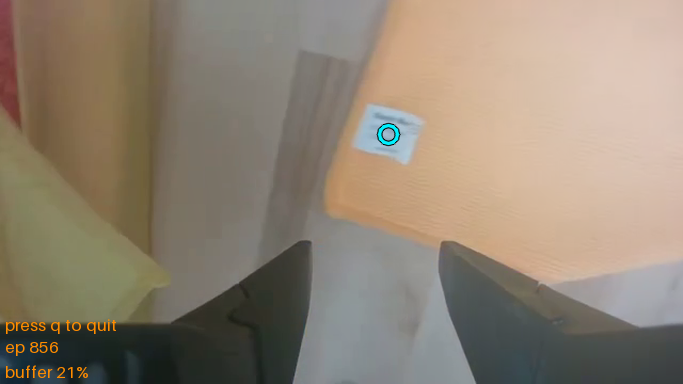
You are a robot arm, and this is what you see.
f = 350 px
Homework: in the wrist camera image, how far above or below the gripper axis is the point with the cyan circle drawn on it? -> 2.6 cm up
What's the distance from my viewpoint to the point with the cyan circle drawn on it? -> 15.3 cm
